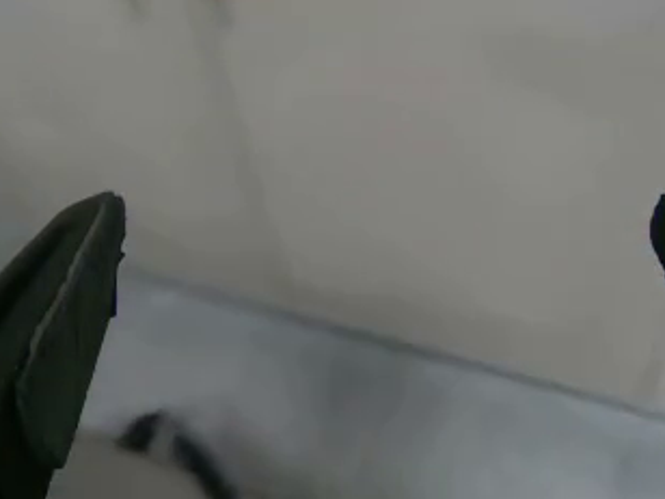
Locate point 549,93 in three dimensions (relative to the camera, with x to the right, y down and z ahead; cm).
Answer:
(12.9, -9.2, 41.7)

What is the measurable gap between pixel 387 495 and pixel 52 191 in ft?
1.638

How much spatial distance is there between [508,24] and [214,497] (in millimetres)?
448

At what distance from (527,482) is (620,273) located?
37.1 centimetres

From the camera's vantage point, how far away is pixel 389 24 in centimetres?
42.6

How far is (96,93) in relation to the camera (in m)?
0.594

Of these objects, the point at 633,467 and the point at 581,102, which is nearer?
the point at 581,102

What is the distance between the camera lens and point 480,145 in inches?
18.51

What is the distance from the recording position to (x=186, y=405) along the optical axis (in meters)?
0.916

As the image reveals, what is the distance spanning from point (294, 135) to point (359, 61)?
0.327ft

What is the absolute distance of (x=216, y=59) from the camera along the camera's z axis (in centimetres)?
50.9

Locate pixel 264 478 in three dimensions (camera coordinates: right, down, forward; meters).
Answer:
(-0.079, 0.267, 0.842)

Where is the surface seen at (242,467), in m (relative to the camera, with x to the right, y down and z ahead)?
(-0.106, 0.259, 0.856)

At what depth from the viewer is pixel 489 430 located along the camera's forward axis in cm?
83.2

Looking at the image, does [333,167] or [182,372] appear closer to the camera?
[333,167]

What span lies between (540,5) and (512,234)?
18.9cm

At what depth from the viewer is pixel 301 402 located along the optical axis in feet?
2.926

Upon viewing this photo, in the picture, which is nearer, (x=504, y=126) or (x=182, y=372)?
(x=504, y=126)

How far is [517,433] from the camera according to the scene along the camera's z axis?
32.58 inches

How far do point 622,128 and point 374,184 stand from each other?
190mm

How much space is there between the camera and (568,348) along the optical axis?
603 mm
